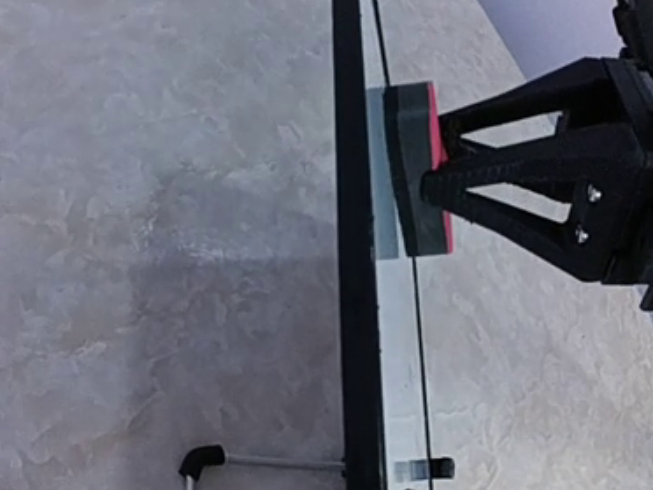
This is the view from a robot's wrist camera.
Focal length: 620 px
Depth reading at point (174, 129)?
1. 36.9 centimetres
2. 23.6 centimetres
3. 15.1 centimetres
1
How far off is point (90, 20) from whoever took this picture?
1. 35.8 centimetres
2. 54.3 centimetres
3. 82.5 centimetres
1
Let me check the distance from point (165, 360) to point (174, 129).
1. 14.2 centimetres
2. 23.5 centimetres
3. 38.9 centimetres
1
What is the distance between the camera and point (32, 88)?
1. 107.6 centimetres
2. 197.7 centimetres
3. 58.5 centimetres
4. 31.8 centimetres
4
distance from camera to point (606, 306)?
1. 107.1 centimetres
2. 61.1 centimetres
3. 34.9 centimetres
2
What distance is there between point (360, 53) and point (606, 306)?
1. 58.3 centimetres
2. 41.4 centimetres
1
Tell me if point (360, 53) is beyond 8 centimetres from the camera.
1. Yes
2. No
1
